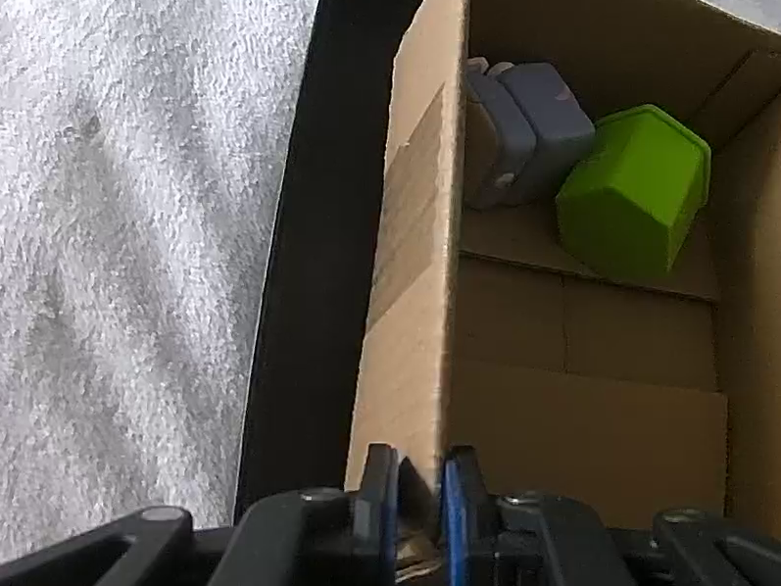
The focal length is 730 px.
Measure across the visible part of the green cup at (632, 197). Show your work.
Real size ~ 6.6 cm
Endpoints: (593, 269), (675, 120)
Size in pixels = sqrt((675 - 593)**2 + (269 - 120)**2) = 170 px
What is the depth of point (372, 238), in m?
0.270
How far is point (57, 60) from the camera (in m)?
0.271
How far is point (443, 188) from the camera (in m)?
0.185
